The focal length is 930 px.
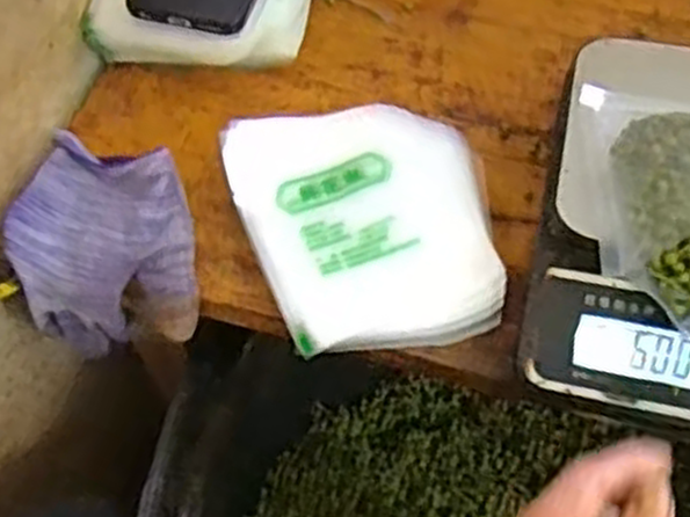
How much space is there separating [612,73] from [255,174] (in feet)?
0.66

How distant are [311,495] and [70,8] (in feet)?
1.18

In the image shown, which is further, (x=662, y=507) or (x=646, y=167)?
(x=646, y=167)

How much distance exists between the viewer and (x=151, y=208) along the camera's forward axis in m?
0.52

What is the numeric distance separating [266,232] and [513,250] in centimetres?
13.5

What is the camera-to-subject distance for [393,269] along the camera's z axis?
19.28 inches

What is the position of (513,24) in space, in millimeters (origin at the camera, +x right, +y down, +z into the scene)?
(112, -157, 624)

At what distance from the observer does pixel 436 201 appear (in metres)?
0.51

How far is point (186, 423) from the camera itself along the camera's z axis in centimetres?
58.8

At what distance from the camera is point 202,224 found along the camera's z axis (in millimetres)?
523

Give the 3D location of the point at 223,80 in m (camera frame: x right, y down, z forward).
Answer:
(-0.079, -0.116, 0.598)

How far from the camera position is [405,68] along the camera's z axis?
59.9 cm

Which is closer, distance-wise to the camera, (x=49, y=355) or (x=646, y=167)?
(x=646, y=167)

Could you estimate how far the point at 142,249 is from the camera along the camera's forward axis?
50.8 cm

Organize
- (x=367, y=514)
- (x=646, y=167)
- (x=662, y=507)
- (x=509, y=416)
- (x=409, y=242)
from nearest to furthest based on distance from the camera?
(x=662, y=507) → (x=646, y=167) → (x=409, y=242) → (x=367, y=514) → (x=509, y=416)

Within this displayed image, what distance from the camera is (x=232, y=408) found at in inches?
23.72

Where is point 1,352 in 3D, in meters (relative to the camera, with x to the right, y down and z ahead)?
(-0.213, 0.059, 0.566)

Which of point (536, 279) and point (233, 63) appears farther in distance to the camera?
point (233, 63)

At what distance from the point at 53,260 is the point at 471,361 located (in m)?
0.23

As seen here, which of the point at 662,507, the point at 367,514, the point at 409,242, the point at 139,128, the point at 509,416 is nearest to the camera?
the point at 662,507

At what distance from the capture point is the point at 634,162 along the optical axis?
1.480ft

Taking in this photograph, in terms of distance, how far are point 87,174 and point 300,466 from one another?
0.26 m

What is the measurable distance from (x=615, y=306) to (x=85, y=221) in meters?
0.30
